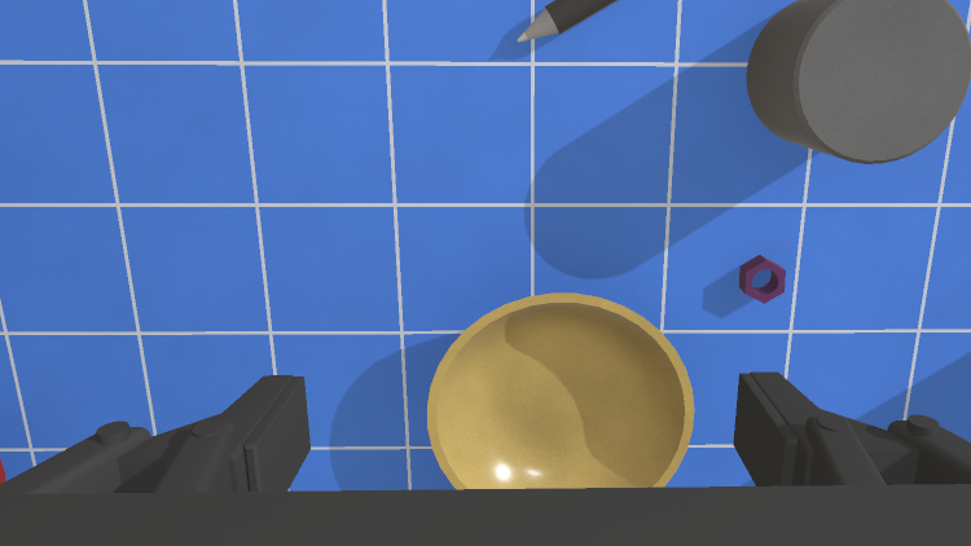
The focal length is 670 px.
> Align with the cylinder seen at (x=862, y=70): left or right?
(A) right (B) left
A
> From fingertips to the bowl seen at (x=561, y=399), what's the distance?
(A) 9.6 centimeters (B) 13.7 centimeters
A
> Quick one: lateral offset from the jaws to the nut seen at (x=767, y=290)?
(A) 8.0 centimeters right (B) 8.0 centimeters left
A
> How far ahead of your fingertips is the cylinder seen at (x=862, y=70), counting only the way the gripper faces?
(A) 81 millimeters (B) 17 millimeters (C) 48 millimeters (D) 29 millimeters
C
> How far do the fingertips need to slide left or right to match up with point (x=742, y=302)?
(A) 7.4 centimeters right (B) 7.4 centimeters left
A
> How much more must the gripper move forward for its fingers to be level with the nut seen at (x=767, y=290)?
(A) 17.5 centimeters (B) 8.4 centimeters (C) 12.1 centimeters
B
